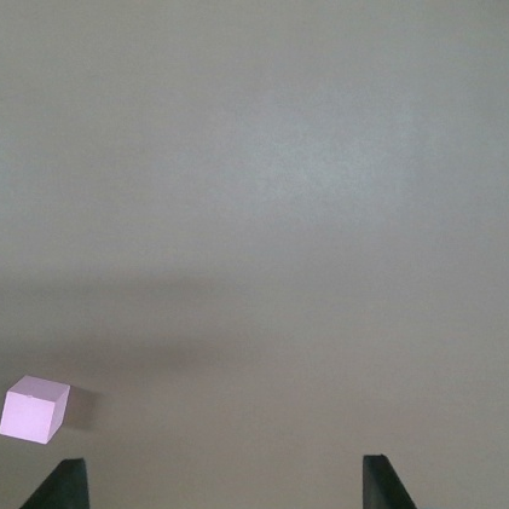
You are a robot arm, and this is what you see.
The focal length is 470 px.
Q1. If the image centre were the origin and the x-axis pointed right, would the pink block at pixel 35,402's x value be positive or negative?
A1. negative

Q2. If the camera swivels sideways, in which direction, right or left, is the pink block at pixel 35,402 lost before it is ever centred?
A2. right

